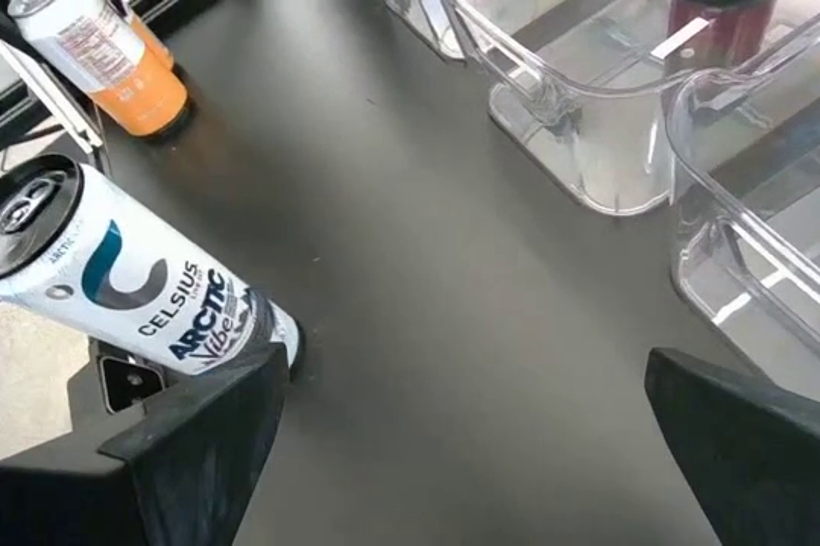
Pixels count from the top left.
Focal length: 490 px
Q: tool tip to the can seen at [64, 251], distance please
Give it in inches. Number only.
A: 6
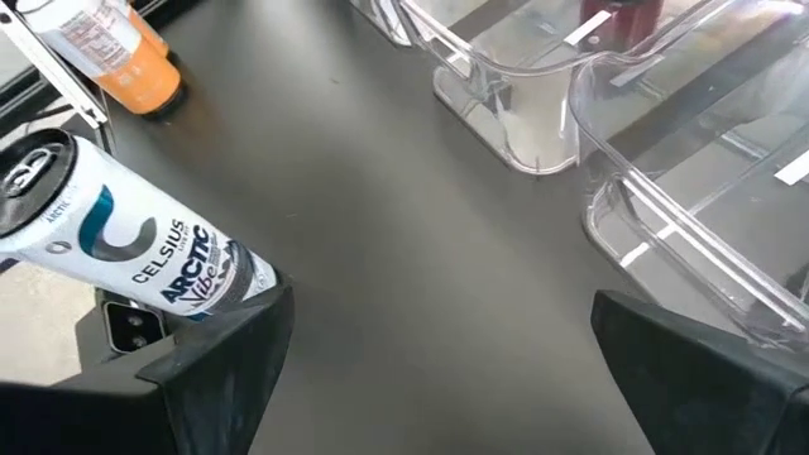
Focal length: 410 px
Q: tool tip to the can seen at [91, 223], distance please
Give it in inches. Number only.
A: 6
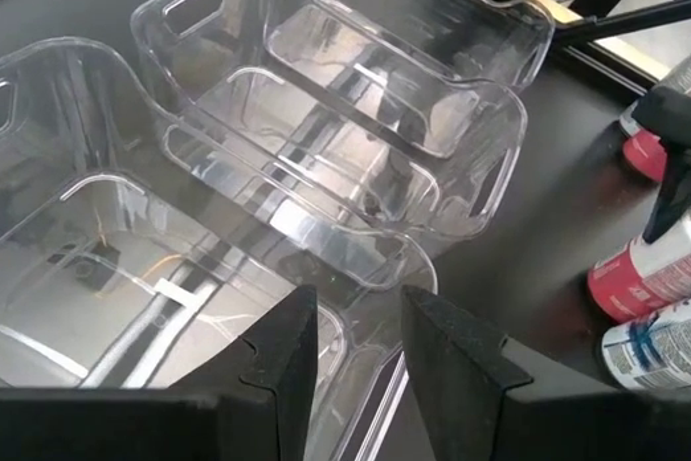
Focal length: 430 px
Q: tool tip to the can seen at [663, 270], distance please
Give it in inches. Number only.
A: 13
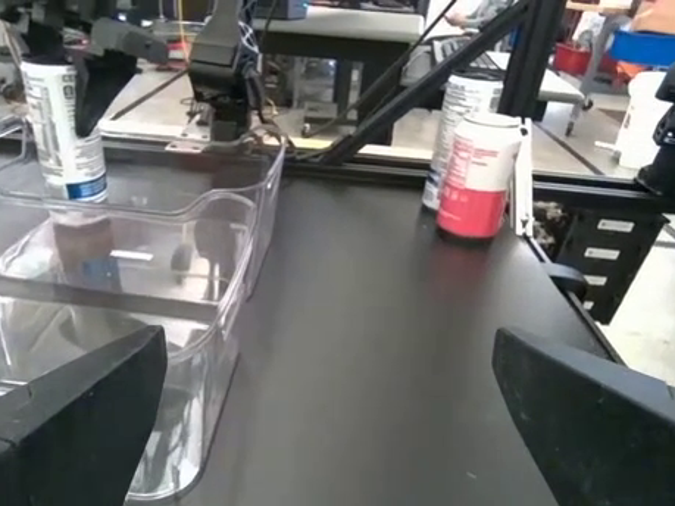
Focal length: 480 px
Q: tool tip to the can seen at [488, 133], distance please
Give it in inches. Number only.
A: 17
